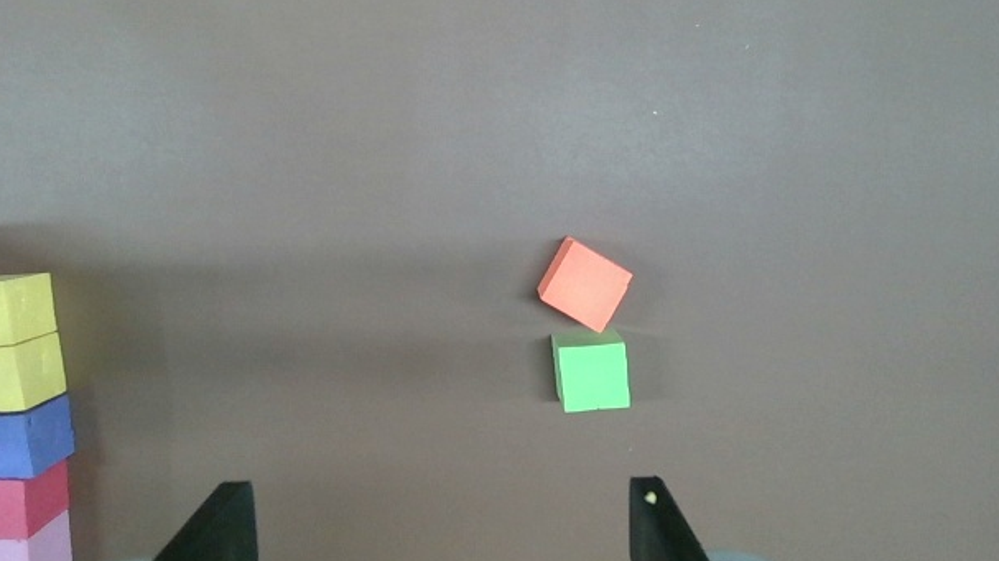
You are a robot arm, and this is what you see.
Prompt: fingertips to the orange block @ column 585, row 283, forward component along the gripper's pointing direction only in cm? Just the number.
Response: 38.6

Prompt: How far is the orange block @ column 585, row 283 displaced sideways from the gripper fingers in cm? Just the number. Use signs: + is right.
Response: 9.9

